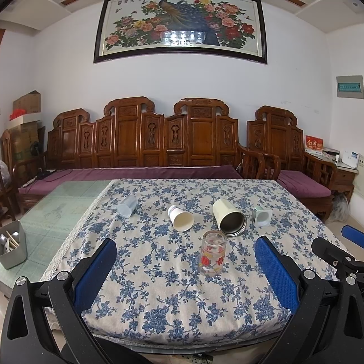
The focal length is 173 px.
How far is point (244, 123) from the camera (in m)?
1.57
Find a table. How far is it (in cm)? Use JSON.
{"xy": [158, 313], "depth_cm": 28.6}
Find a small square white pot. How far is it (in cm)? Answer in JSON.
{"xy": [262, 216], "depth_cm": 56.1}
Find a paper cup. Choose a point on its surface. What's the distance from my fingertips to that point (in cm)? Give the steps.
Where the fingertips would meet: pixel (185, 234), depth ≈ 13.1 cm
Paper cup: pixel (181, 218), depth ≈ 53.7 cm
Ahead = object depth - fingertip depth = 53.7 - 13.1 = 40.6 cm
Right of the fingertips ≈ -1.5 cm
Down from the fingertips ≈ 5.3 cm
Total distance = √(ahead² + right² + down²) = √(40.6² + (-1.5)² + 5.3²) = 41.0 cm
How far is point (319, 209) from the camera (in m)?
1.14
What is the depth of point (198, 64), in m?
1.35
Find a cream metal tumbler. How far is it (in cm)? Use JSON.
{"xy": [228, 218], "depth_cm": 54.2}
